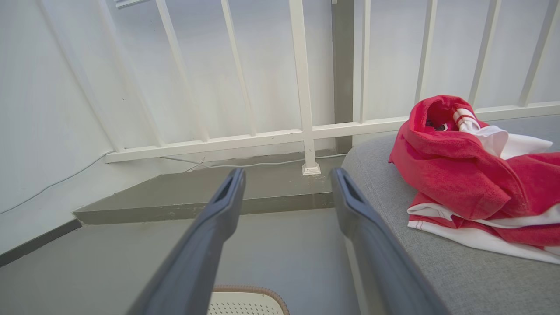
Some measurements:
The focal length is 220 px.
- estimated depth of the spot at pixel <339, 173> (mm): 103
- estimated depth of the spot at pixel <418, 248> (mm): 252
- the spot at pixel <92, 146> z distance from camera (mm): 840
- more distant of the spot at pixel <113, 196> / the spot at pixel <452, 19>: spot at pixel <113, 196>
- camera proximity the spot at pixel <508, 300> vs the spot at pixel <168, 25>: spot at pixel <508, 300>
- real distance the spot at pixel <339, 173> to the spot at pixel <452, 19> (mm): 1069
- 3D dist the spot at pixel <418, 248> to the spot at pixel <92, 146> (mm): 1108
